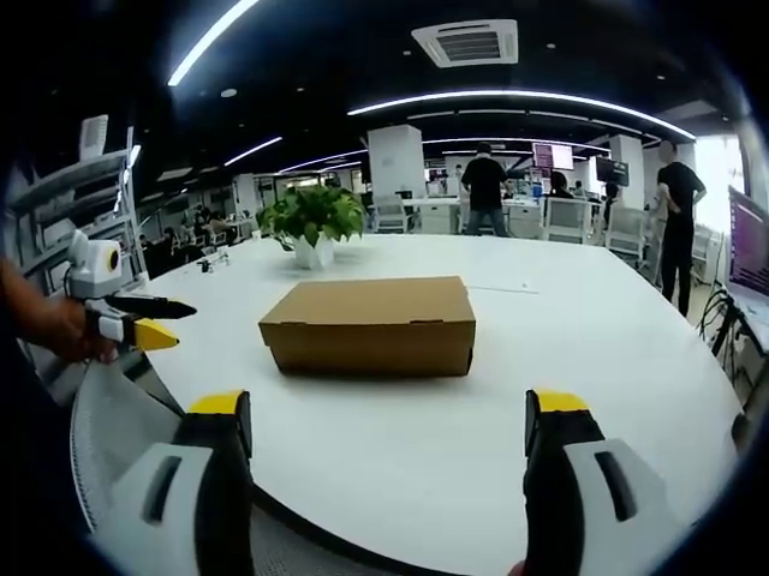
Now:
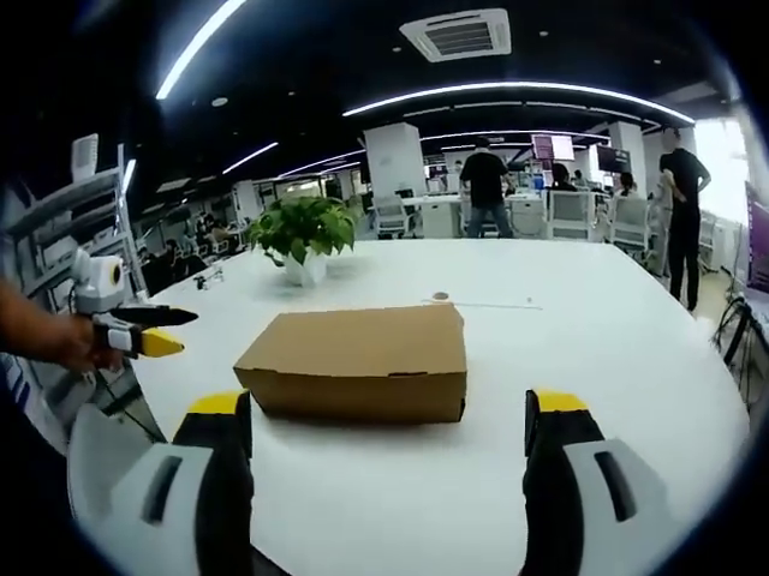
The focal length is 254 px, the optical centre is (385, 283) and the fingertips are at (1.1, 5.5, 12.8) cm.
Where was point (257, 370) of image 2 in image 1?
[285, 323]
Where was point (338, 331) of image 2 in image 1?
[359, 294]
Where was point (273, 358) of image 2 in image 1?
[298, 315]
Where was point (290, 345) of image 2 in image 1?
[313, 305]
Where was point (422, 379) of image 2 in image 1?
[437, 327]
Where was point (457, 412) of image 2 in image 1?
[465, 363]
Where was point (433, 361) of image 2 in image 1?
[446, 314]
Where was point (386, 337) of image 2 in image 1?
[403, 298]
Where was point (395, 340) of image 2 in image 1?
[412, 300]
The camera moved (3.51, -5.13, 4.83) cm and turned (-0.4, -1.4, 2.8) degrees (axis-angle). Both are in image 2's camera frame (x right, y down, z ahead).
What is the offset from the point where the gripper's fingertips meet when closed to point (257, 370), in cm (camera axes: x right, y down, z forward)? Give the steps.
Match in image 1: (285, 323)
Lens distortion: too large to triangulate
Depth ≈ 28.2 cm
Right of the camera ≈ -16.4 cm
Down from the camera ≈ 11.1 cm
Offset = (right, down, depth) - fingertips = (-16.4, 11.1, 28.2) - (1.1, 5.5, 12.8) = (-17.5, 5.6, 15.4) cm
Between the fingers? no
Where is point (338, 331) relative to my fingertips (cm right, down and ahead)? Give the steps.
Match in image 1: (359, 294)
Lens distortion: small
Without the rotation = (359, 294) rotated by (0.4, 1.4, -2.8) degrees = (366, 293)
Parallax in y = 293 - 331 = -38 px
Pixels from centre = 293 - 283 = 10 px
Depth = (focal length × move down - pixels from centre × move ahead) / parallax = (254 × (-5.13) - 10 × 4.83) / (-38) = (-1303.02 - 48.3) / (-38) = -1351.32 / (-38) = 35.6 cm
Right of the camera ≈ -6.8 cm
Down from the camera ≈ 6.9 cm
Offset = (right, down, depth) - fingertips = (-6.8, 6.9, 35.6) - (1.1, 5.5, 12.8) = (-7.9, 1.4, 22.8) cm
Between the fingers? no
